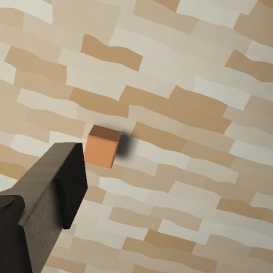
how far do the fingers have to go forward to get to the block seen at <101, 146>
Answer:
Roughly 15.1 cm.
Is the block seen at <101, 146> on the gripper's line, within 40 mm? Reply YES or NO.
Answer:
NO.
